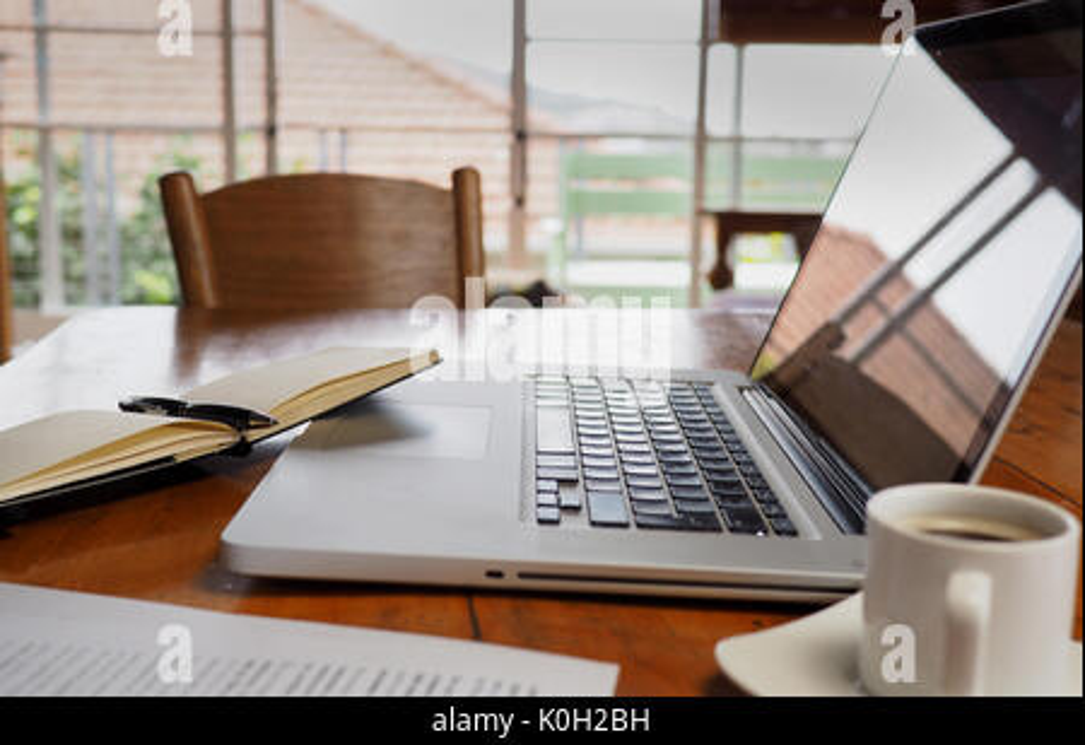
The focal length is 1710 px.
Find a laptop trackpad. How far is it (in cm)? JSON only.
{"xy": [406, 430], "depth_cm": 97.0}
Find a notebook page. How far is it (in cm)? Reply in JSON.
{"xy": [297, 377], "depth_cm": 102.6}
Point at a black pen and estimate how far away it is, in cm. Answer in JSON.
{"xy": [198, 413], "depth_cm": 98.0}
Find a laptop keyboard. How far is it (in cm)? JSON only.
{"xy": [647, 459], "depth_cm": 91.9}
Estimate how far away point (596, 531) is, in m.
0.80
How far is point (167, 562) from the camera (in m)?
0.82
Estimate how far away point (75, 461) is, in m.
0.88
